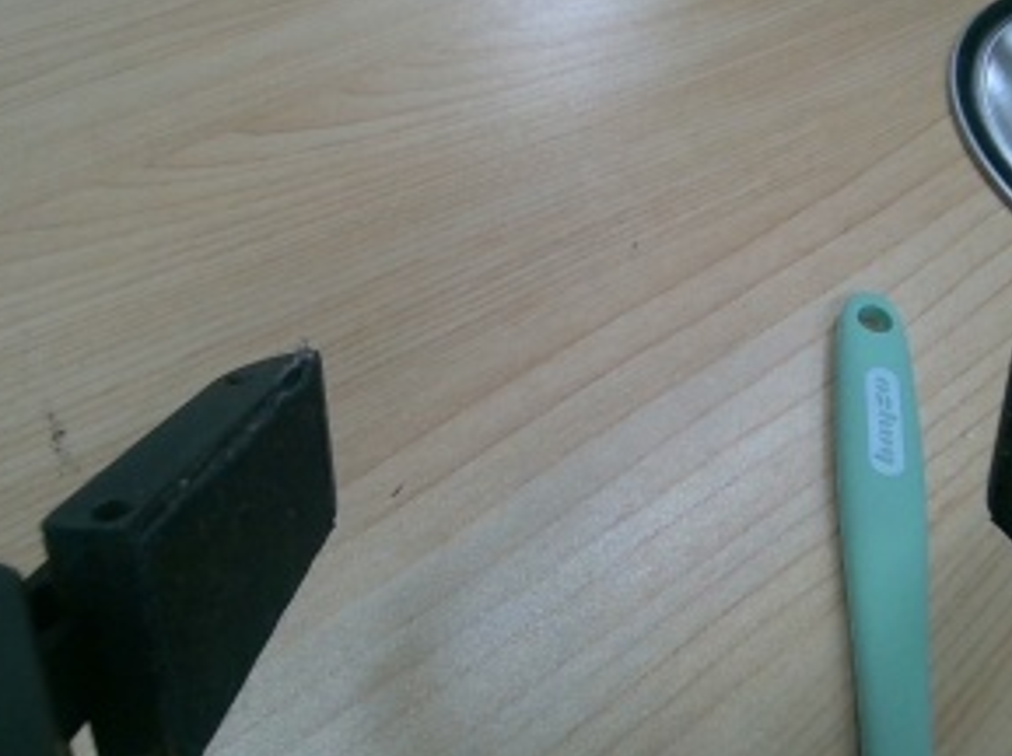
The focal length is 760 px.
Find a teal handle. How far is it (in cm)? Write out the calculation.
Position in the image: (880, 439)
Opposite edges: (842, 529), (926, 524)
Apparent size = sqrt((926 - 842)^2 + (529 - 524)^2) = 84 px
Physical size: about 1.6 cm
Depth = focal length * physical size / apparent size = 760 * 1.6 / 84 = 14.5 cm
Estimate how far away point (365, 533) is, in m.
0.145
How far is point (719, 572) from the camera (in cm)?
14.5
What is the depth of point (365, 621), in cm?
13.7
